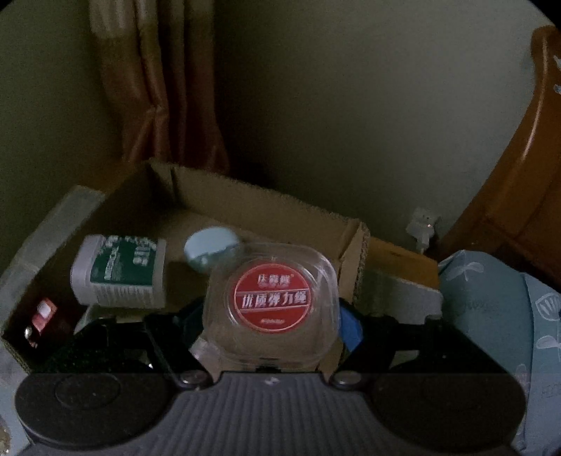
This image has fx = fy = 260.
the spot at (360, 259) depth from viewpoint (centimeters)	21.5
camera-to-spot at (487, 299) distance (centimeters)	39.5
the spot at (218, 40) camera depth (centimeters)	56.3
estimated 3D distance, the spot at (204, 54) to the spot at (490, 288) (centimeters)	78.8
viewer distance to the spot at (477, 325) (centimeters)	36.1
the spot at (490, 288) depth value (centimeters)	41.0
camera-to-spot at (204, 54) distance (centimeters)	43.2
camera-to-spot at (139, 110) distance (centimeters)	45.3
